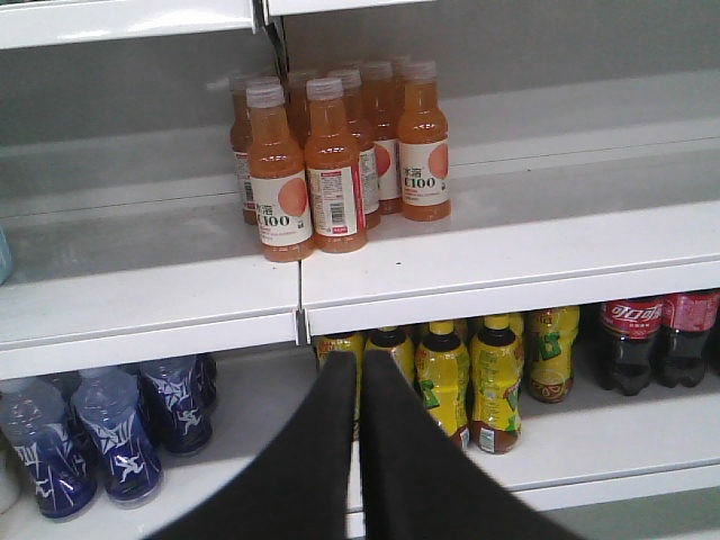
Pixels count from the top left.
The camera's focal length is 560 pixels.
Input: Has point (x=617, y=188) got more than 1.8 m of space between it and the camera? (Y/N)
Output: N
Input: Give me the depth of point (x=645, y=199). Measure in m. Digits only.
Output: 0.733
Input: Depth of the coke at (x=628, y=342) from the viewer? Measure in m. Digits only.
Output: 0.783
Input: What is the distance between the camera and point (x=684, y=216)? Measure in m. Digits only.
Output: 0.677
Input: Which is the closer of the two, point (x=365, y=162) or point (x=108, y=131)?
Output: point (x=365, y=162)
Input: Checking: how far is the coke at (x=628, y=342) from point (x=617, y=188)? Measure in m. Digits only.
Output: 0.216
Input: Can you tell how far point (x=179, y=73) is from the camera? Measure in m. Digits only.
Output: 0.779
